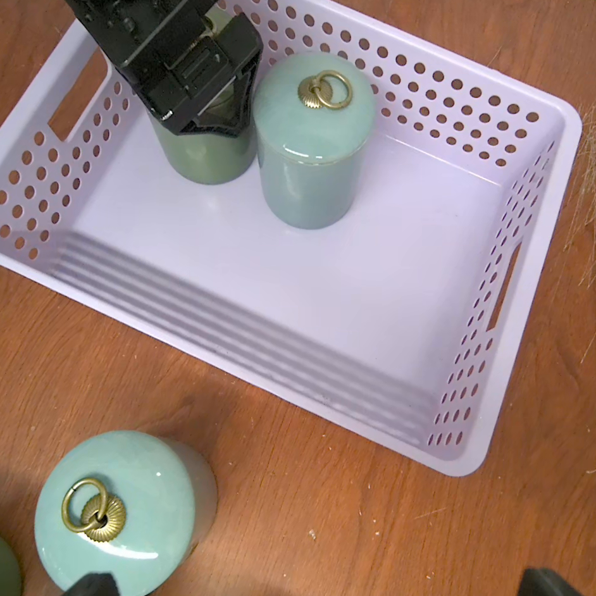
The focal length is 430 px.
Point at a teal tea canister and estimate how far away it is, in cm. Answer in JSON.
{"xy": [313, 102], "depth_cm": 26.4}
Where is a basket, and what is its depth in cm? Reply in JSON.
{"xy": [368, 316], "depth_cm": 33.5}
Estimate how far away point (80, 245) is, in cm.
33.0
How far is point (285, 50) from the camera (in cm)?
34.2
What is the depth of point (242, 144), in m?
0.324
